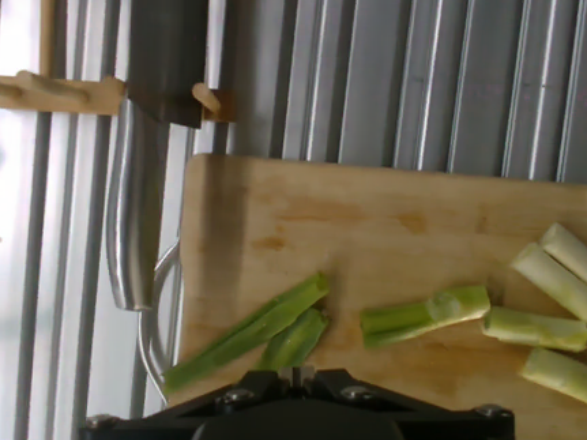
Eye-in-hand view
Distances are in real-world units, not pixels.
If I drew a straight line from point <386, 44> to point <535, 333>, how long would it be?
Around 21.6cm, point to point.
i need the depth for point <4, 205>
Estimated at 42.6cm.
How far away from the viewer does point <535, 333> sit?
I'd say 40.4cm.
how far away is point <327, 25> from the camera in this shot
Somewhere near 41.1cm.
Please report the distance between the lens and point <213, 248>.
41.3cm or so.
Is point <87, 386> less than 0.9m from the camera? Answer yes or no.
Yes.
